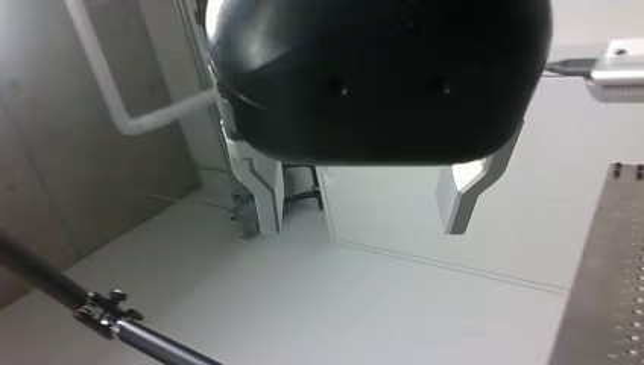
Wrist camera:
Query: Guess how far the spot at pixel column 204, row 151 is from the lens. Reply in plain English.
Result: Somewhere near 2.62 m.
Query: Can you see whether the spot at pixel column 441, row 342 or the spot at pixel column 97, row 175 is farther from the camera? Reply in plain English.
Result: The spot at pixel column 97, row 175, it's more distant.
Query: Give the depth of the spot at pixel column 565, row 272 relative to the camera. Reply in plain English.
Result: Depth: 1.44 m.
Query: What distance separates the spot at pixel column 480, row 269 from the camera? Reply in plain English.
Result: 1.61 m or so.
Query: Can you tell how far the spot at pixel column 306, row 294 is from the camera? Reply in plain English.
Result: Roughly 1.72 m.
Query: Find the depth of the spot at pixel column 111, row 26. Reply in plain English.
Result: Roughly 2.26 m.
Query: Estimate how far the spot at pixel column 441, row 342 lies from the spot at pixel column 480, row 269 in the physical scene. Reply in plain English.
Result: Best guess: 0.34 m.
